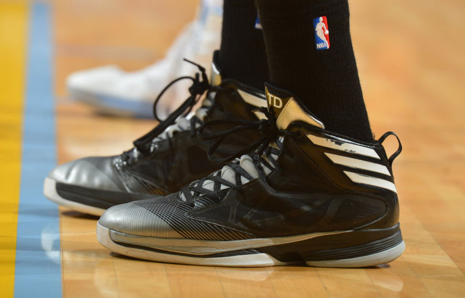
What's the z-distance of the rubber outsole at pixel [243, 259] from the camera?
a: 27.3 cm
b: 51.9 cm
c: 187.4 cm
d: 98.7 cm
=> d
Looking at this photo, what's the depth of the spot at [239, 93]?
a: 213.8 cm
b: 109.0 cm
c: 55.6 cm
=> b
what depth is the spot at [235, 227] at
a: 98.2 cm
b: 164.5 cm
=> a
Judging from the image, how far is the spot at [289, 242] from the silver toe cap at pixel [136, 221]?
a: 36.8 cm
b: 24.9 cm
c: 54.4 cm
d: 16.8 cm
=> d
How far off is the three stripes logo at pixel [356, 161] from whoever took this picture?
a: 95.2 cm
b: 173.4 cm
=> a
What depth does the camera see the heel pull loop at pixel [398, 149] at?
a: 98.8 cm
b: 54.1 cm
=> a
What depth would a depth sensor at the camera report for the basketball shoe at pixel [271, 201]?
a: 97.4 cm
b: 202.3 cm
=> a
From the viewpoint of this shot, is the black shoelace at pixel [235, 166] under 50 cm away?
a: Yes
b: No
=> b
